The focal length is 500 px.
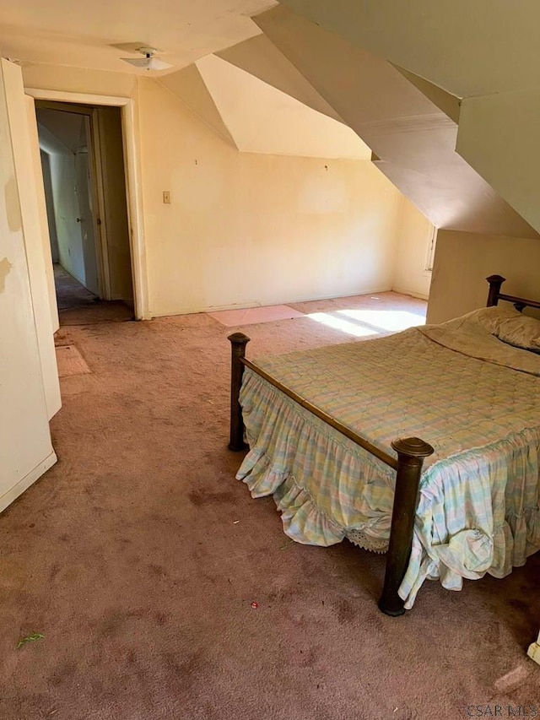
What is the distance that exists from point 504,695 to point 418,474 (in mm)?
652

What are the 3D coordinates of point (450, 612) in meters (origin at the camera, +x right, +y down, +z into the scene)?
(0.62, 0.87, 1.72)

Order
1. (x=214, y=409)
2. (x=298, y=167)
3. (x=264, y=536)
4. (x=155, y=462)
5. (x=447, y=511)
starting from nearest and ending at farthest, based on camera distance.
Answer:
1. (x=447, y=511)
2. (x=264, y=536)
3. (x=155, y=462)
4. (x=214, y=409)
5. (x=298, y=167)

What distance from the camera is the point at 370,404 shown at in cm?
205

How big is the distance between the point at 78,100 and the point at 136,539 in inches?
149

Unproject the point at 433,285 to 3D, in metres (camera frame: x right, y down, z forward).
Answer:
(1.35, -0.61, 4.12)

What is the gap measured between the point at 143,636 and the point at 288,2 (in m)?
2.23

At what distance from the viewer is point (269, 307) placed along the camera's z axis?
570 cm

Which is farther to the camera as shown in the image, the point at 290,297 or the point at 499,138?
the point at 290,297

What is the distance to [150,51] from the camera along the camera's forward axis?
3326 millimetres

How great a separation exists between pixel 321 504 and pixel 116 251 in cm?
454

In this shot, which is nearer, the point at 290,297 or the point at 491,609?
the point at 491,609

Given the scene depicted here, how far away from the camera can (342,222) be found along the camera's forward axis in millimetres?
6020

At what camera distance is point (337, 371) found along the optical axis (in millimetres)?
2387

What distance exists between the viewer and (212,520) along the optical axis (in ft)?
7.08

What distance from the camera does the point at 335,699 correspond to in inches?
55.5

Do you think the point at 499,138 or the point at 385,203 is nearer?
the point at 499,138

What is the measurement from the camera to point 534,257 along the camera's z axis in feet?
10.8

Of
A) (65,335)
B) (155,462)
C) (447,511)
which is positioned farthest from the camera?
(65,335)

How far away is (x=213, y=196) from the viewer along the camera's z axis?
5.11 meters

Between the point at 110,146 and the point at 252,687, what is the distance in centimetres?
529

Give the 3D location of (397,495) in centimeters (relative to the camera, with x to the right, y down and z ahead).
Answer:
(40, 43, 158)

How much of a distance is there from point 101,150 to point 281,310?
255cm
